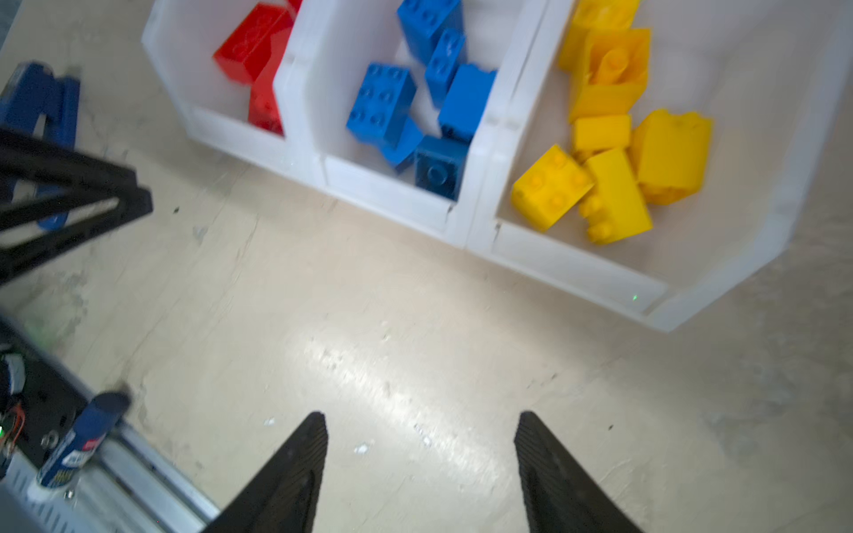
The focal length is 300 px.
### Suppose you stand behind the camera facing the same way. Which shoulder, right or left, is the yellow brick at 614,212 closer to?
right

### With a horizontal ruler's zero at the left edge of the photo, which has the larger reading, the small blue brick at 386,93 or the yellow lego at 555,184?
the yellow lego

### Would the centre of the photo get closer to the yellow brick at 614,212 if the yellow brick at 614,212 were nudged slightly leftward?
yes

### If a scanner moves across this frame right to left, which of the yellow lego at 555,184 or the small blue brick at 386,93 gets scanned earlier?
the yellow lego

